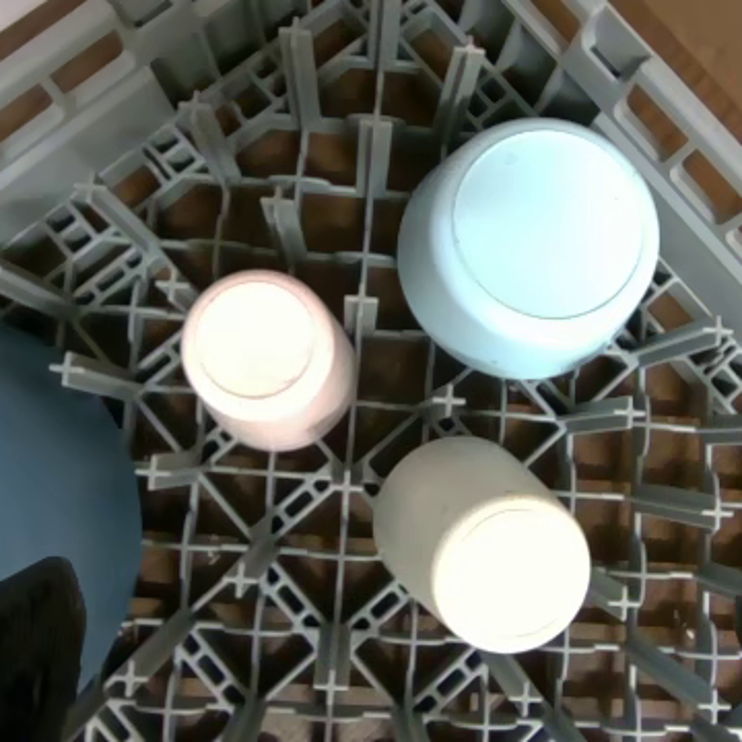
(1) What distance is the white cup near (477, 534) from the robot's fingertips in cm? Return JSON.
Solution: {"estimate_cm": 13.6}
